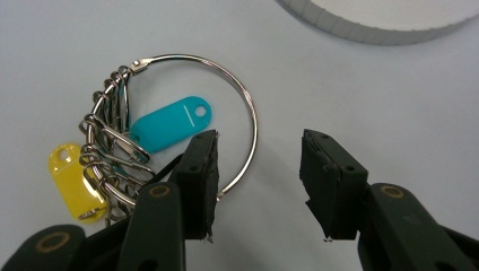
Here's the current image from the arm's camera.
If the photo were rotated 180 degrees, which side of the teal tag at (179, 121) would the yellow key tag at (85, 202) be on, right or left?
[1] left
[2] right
[2]
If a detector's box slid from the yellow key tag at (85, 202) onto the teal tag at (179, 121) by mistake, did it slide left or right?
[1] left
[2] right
[2]
